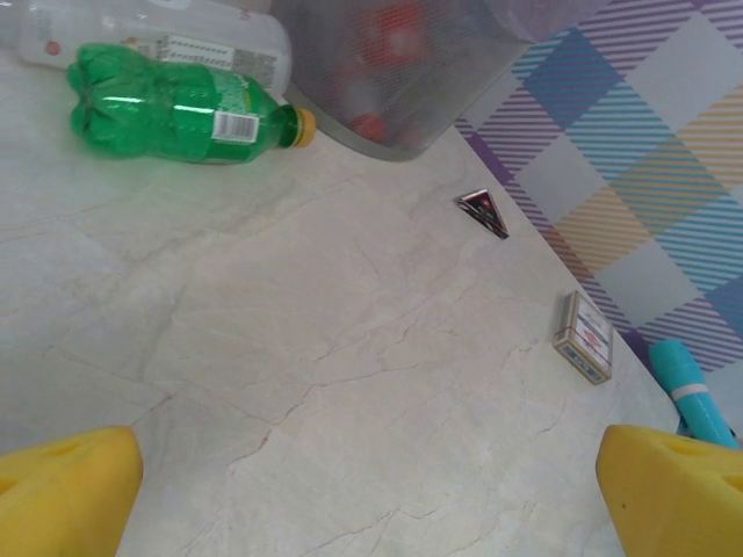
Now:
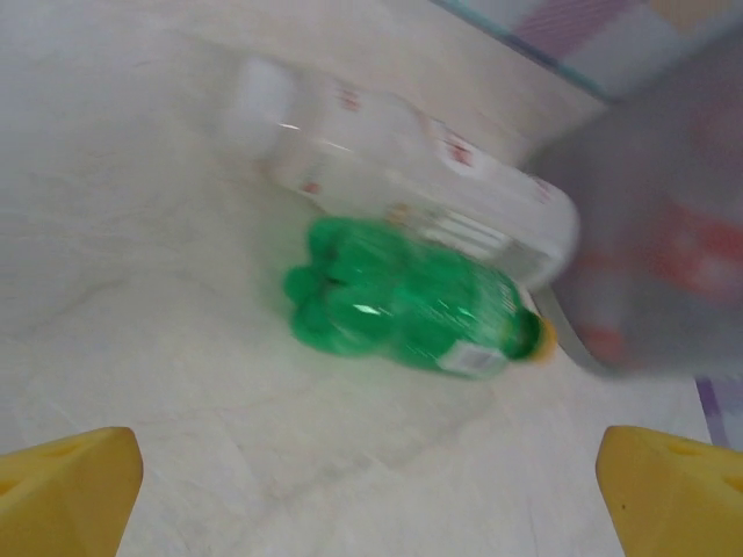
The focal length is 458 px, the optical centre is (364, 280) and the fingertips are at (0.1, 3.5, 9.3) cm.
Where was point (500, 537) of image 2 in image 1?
[338, 262]
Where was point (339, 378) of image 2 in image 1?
[154, 187]
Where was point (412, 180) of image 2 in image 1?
[126, 16]
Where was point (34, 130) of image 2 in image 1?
out of view
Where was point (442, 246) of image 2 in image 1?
[179, 62]
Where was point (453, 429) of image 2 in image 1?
[269, 205]
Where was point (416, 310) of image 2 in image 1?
[167, 96]
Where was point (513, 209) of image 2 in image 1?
[223, 27]
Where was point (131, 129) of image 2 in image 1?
out of view
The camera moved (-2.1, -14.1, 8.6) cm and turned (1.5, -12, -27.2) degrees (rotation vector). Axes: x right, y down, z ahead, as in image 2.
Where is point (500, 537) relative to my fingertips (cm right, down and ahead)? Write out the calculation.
Same point in image 1: (338, 262)
Lens distortion: small
With the camera's turn undone = (338, 262) rotated by (-1.5, 12, 27.2) degrees = (439, 286)
Disparity in y = 286 − 537 = -251 px
Pixels from centre = 286 − 280 = 6 px
Depth = (focal length × move down − pixels from centre × move ahead) ÷ disparity = (458 × (-14.1) − 6 × 8.6) ÷ (-251) = (-6457.8 − 51.6) ÷ (-251) = -6509.4 ÷ (-251) = 25.9 cm
Right of the camera ≈ 7.8 cm
Down from the camera ≈ 14.8 cm
From the fingertips = (right, down, depth) − fingertips = (7.8, 14.8, 25.9) − (0.1, 3.5, 9.3) = (7.7, 11.3, 16.6) cm
Would the fingertips close on that exact spot? no
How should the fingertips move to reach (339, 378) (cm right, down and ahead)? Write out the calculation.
Same point in image 1: (154, 187)
Lens distortion: small
With the camera's turn undone = (154, 187) rotated by (-1.5, 12, 27.2) degrees = (316, 145)
Disparity in y = 145 − 378 = -233 px
Pixels from centre = 145 − 280 = -135 px
Depth = (focal length × move down − pixels from centre × move ahead) ÷ disparity = (458 × (-14.1) − (-135) × 8.6) ÷ (-233) = (-6457.8 − (-1161)) ÷ (-233) = -5296.8 ÷ (-233) = 22.7 cm
Right of the camera = (x − centre x) × depth ÷ focal length = (339 − 364) × 22.7 ÷ 458 = -1.2 cm
Down from the camera = (y − centre y) × depth ÷ focal length = (378 − 280) × 22.7 ÷ 458 = 4.9 cm
From the fingertips = (right, down, depth) − fingertips = (-1.2, 4.9, 22.7) − (0.1, 3.5, 9.3) = (-1.3, 1.4, 13.4) cm
Would the fingertips close on that exact spot? no
